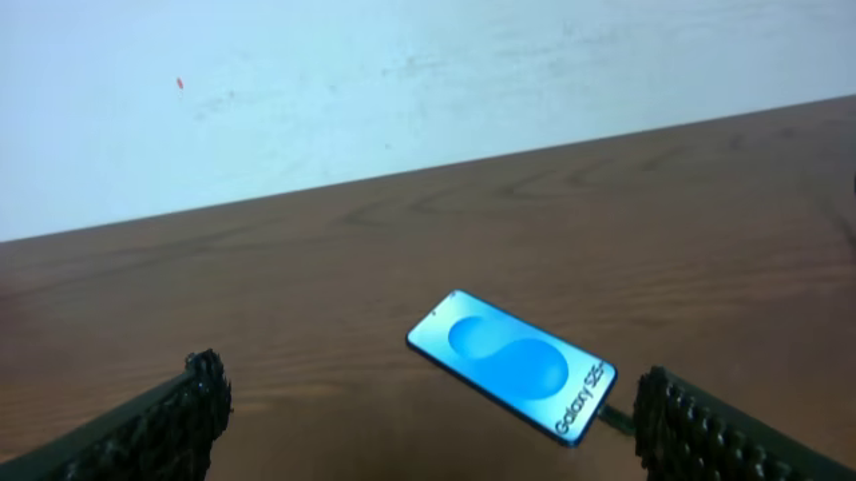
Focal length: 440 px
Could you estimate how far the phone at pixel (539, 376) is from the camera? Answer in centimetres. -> The phone at pixel (539, 376) sits about 32 centimetres away.
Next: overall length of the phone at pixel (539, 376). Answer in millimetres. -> That's around 153 millimetres.
